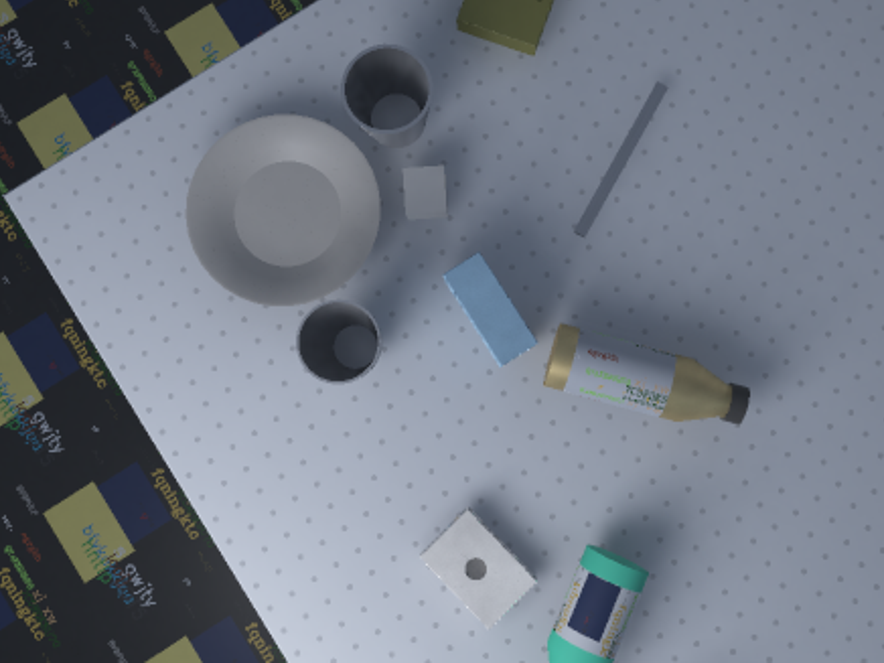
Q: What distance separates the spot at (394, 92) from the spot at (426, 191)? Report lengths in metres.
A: around 0.095 metres
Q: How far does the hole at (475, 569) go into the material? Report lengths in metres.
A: around 0.013 metres
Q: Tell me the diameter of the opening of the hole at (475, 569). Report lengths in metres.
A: around 0.017 metres
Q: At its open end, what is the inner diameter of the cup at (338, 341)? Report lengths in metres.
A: around 0.056 metres
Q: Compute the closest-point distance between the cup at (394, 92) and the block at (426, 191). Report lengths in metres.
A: around 0.020 metres
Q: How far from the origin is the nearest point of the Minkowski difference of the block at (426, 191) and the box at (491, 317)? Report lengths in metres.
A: around 0.044 metres
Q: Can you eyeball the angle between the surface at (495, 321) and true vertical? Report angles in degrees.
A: around 90°
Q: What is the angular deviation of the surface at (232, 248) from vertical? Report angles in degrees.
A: around 62°
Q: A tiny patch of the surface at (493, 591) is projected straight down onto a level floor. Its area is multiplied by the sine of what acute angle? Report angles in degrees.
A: around 90°
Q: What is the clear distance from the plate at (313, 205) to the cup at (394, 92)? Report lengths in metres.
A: around 0.014 metres
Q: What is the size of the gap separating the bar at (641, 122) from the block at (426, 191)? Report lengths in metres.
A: around 0.102 metres
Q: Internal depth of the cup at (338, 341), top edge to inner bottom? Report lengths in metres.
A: around 0.090 metres
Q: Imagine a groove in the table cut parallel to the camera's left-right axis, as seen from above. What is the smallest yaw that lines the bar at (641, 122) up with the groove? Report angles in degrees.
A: around 61°
